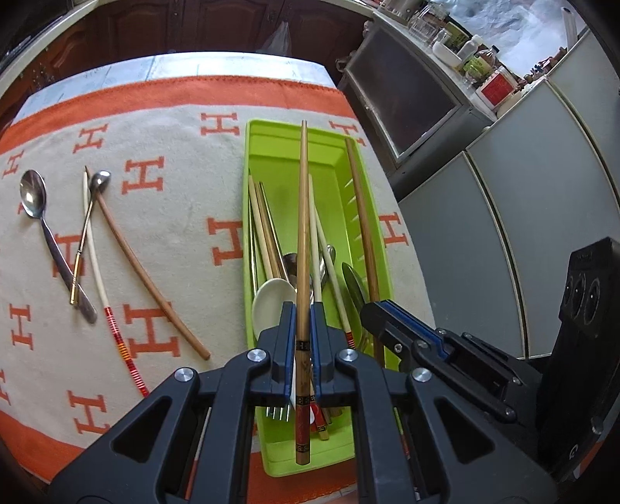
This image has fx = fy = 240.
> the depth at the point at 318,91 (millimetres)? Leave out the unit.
332
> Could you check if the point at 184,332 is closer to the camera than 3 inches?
No.
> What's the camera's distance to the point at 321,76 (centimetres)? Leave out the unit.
37.0
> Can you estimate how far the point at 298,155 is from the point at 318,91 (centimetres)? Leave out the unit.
17.2
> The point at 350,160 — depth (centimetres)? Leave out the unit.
24.4
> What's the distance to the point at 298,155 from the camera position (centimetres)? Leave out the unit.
25.4
